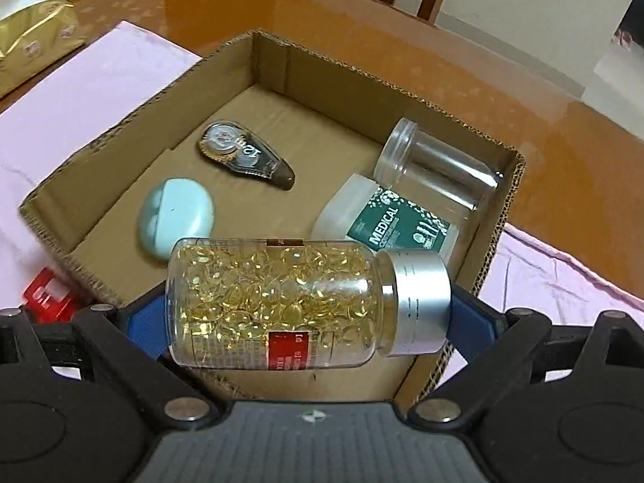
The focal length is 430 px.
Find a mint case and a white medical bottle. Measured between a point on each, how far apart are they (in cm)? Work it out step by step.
Mint case: pixel (176, 221), depth ≈ 26.7 cm
White medical bottle: pixel (388, 227), depth ≈ 25.3 cm
Gap across the image ≈ 13.4 cm
Depth gap = 26.7 - 25.3 = 1.4 cm
Distance = √(gap across the image² + depth gap²) = √(13.4² + 1.4²) = 13.5 cm
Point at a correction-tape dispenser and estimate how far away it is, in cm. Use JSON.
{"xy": [245, 155], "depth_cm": 32.2}
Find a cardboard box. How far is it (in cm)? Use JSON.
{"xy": [271, 69], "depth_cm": 37.0}
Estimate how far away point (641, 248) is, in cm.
34.3
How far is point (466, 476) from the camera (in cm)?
4.2
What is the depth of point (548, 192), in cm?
37.2
